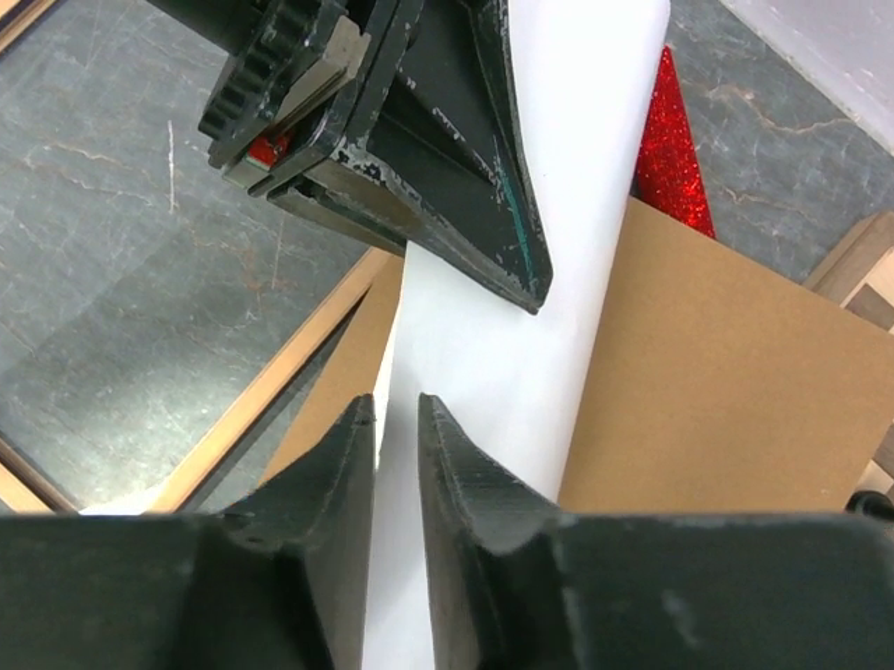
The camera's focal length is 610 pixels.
the white sheet located at [492, 356] left-right relation to gripper:
Right.
hand lateral shift for the chessboard located at [886, 275]:
Right: 0.322 m.
the white sheet located at [492, 356] offset from the jaw tips along pointing direction:
0.030 m.
fingers to the chessboard located at [886, 275] forward along the gripper's pointing direction:
0.200 m.
